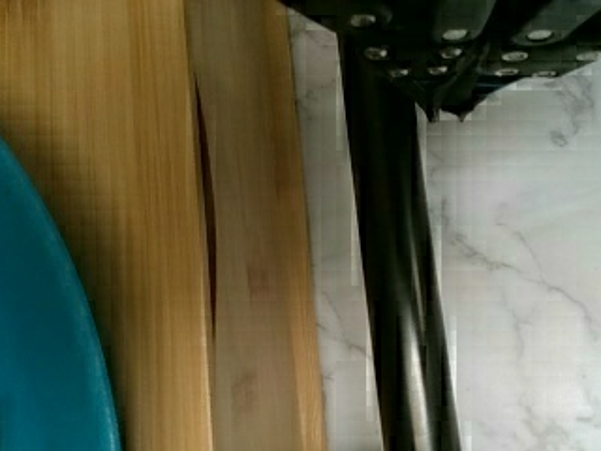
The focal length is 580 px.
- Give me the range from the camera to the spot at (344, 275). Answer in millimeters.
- 236 millimeters
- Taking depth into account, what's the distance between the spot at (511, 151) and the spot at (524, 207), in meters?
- 0.022 meters
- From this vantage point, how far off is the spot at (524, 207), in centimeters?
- 21.8 centimeters
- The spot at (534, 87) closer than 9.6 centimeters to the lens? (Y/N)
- N
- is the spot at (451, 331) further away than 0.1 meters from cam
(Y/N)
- Y
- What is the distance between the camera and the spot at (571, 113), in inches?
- 8.5 inches
